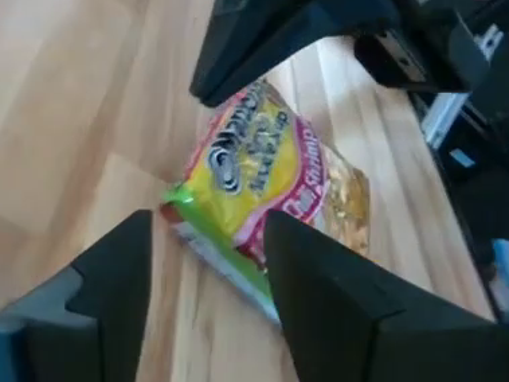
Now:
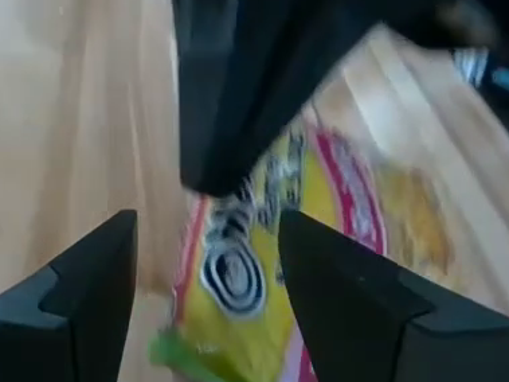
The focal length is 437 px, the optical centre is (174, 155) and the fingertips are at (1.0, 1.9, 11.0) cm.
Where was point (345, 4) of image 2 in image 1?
[321, 6]
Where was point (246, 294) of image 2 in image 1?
[230, 182]
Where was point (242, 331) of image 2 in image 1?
[223, 200]
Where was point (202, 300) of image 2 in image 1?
[205, 168]
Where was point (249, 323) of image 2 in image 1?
[228, 197]
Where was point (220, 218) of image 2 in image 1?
[223, 137]
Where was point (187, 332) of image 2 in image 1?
[189, 186]
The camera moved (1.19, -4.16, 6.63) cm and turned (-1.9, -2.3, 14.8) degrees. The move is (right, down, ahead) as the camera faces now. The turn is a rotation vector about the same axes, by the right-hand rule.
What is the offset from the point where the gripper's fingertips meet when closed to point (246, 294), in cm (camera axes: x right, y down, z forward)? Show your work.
Match in image 1: (230, 182)
Lens distortion: small
Without the rotation = (230, 182) rotated by (1.9, 2.3, -14.8) degrees = (251, 150)
Disparity in y = 150 - 294 = -144 px
Pixels from centre = 150 - 155 = -5 px
Depth = (focal length · move down - pixels from centre · move ahead) / disparity = (437 · (-4.16) - (-5) · 6.63) / (-144) = (-1817.92 - (-33.15)) / (-144) = -1784.77 / (-144) = 12.4 cm
Right of the camera = (x - centre x) · depth / focal length = (246 - 174) · 12.4 / 437 = 2.0 cm
Down from the camera = (y - centre y) · depth / focal length = (294 - 155) · 12.4 / 437 = 3.9 cm
From the fingertips = (right, down, depth) - fingertips = (2.0, 3.9, 12.4) - (1.0, 1.9, 11.0) = (1.0, 2.0, 1.4) cm
Would closing now pinch that exact spot? no
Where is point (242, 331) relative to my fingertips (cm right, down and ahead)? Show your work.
Match in image 1: (223, 200)
Lens distortion: small
Without the rotation = (223, 200) rotated by (1.9, 2.3, -14.8) degrees = (249, 169)
Disparity in y = 169 - 331 = -162 px
Pixels from centre = 169 - 155 = 14 px
Depth = (focal length · move down - pixels from centre · move ahead) / disparity = (437 · (-4.16) - 14 · 6.63) / (-162) = (-1817.92 - 92.82) / (-162) = -1910.74 / (-162) = 11.8 cm
Right of the camera = (x - centre x) · depth / focal length = (242 - 174) · 11.8 / 437 = 1.8 cm
Down from the camera = (y - centre y) · depth / focal length = (331 - 155) · 11.8 / 437 = 4.8 cm
From the fingertips = (right, down, depth) - fingertips = (1.8, 4.8, 11.8) - (1.0, 1.9, 11.0) = (0.8, 2.9, 0.8) cm
Would closing now pinch that exact spot? no
